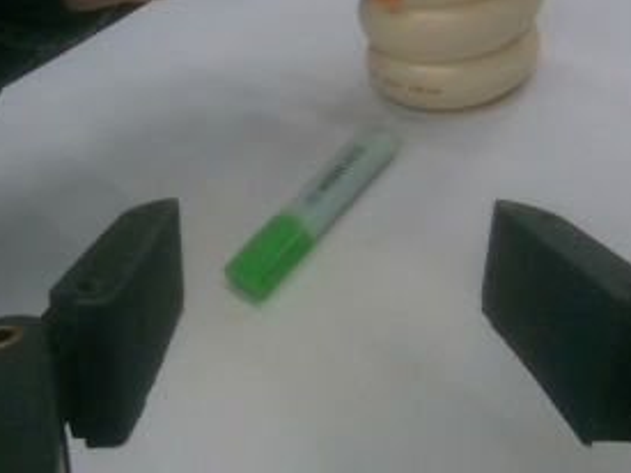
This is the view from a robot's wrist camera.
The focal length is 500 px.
Query: Quick check: width of the green highlighter at pixel (315, 207)? Use cm. Just the number.
Result: 2.3
Query: How far is the green highlighter at pixel (315, 207) from where the picture was taken? Use cm. Just the number.
Result: 24.4
